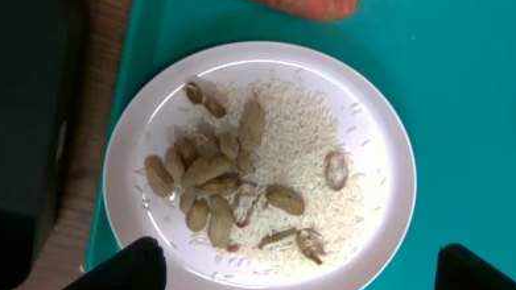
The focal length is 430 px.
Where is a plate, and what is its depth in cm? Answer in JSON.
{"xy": [219, 285], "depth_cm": 28.8}
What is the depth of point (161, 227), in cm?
27.4
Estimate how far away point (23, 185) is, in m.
0.265
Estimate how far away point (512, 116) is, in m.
0.275
